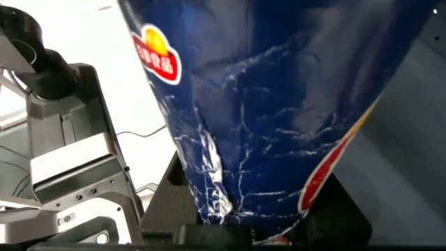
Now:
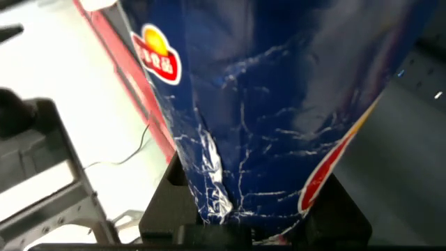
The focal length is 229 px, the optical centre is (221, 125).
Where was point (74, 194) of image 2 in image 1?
[108, 167]
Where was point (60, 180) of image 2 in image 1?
[96, 151]
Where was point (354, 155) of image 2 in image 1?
[434, 182]
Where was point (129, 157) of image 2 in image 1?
[156, 132]
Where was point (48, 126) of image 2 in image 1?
[88, 95]
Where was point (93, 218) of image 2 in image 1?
[124, 193]
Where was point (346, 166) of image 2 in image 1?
[423, 193]
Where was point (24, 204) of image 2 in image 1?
[61, 169]
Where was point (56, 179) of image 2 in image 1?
[92, 149]
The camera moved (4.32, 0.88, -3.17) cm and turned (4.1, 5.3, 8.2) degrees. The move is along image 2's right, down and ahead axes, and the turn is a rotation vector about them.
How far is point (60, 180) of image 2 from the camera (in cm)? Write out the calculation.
In image 1: (96, 151)
Lens distortion: small
Corrected for the turn = (96, 151) rotated by (-4.1, -5.3, -8.2) degrees = (72, 190)
Shift in x = 72 - 60 = 12 px
Pixels from centre = 72 - 221 = -149 px
Depth = (focal length × move right - pixels from centre × move ahead) / shift = (229 × 4.32 - (-149) × (-3.17)) / 12 = (989.28 - 472.33) / 12 = 516.95 / 12 = 43.1 cm
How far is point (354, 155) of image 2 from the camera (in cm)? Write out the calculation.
In image 1: (434, 182)
Lens distortion: small
Corrected for the turn = (434, 182) rotated by (-4.1, -5.3, -8.2) degrees = (407, 167)
Shift in x = 407 - 354 = 53 px
Pixels from centre = 407 - 221 = 186 px
Depth = (focal length × move right - pixels from centre × move ahead) / shift = (229 × 4.32 - 186 × (-3.17)) / 53 = (989.28 - (-589.62)) / 53 = 1578.9 / 53 = 29.8 cm
